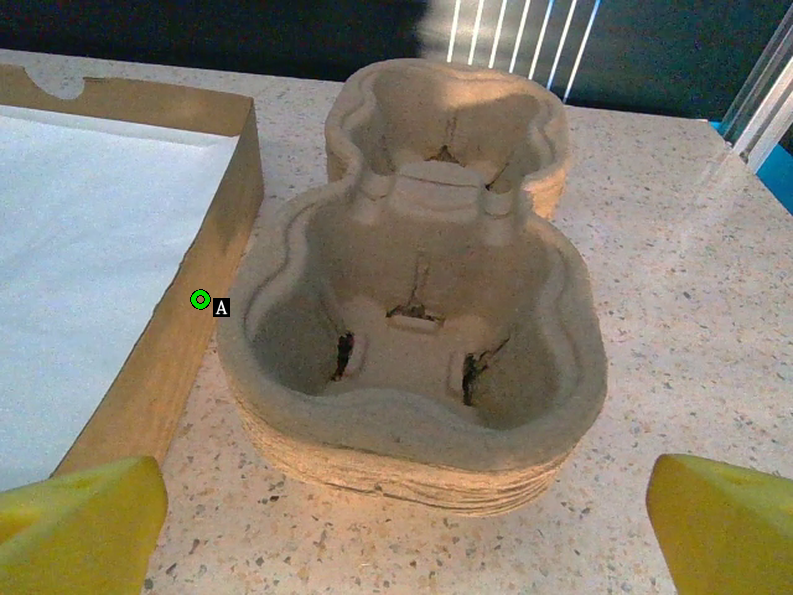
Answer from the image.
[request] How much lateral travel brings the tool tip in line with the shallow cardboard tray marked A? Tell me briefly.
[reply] Estimate: 0.079 m left.
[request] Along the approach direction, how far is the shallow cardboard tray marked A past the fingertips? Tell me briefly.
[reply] 0.100 m.
